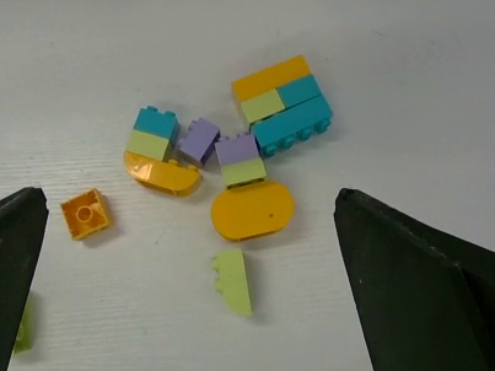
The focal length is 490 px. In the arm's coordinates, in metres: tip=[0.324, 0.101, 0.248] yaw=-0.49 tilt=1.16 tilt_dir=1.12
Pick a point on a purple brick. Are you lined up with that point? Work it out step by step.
Purple brick: pixel (195, 146)
Spot straight below the gripper: (219, 249)
Gap right in the picture ≈ -0.017 m
Gap up in the picture ≈ 0.079 m
Picture right, in the arm's axes = (cos(yaw), sin(yaw)) = (cos(-0.49), sin(-0.49)) = (0.882, -0.471)
Picture up, in the arm's axes = (-sin(yaw), cos(yaw)) = (0.471, 0.882)
Move = gap right × picture right + gap up × picture up = -0.017 × (0.882, -0.471) + 0.079 × (0.471, 0.882) = (0.022, 0.078) m
New position = tip + move = (0.324, 0.101) + (0.022, 0.078) = (0.346, 0.179) m
Length of the move = √(0.022² + 0.078²) = 0.081 m
Lined up (within 0.02 m)? 0.081 ≥ 0.02, so no
